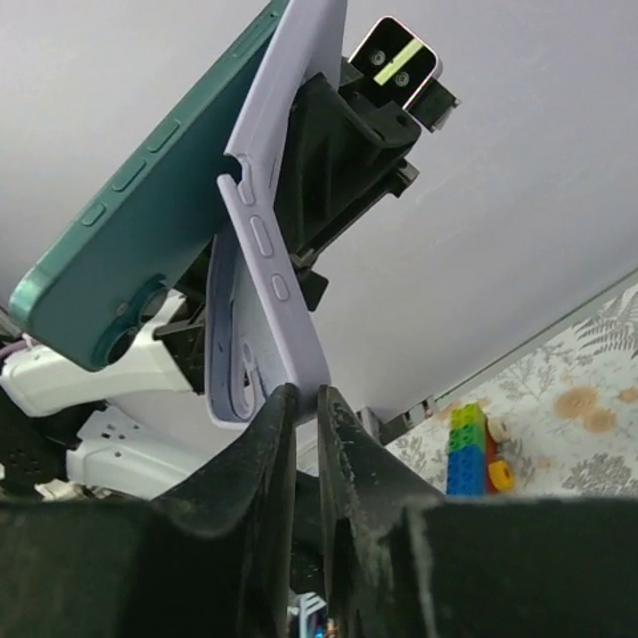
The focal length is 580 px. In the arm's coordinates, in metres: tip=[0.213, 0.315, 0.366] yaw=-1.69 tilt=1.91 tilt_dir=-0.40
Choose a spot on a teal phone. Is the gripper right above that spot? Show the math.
Teal phone: pixel (142, 200)
Spot straight below the gripper: below the image
Offset right in the image ~ -0.010 m
Offset up in the image ~ 0.035 m
Image right, in the arm's axes = (cos(yaw), sin(yaw)) = (cos(-1.69), sin(-1.69)) = (-0.119, -0.993)
Image up, in the arm's axes = (-sin(yaw), cos(yaw)) = (0.993, -0.119)
Move = offset right * image right + offset up * image up = -0.010 * (-0.119, -0.993) + 0.035 * (0.993, -0.119) = (0.036, 0.006) m
Target = tip + move = (0.213, 0.315) + (0.036, 0.006) = (0.249, 0.321) m
Length of the move = sqrt(0.036**2 + 0.006**2) = 0.036 m
Lined up (within 0.02 m)? 0.036 >= 0.02, so no
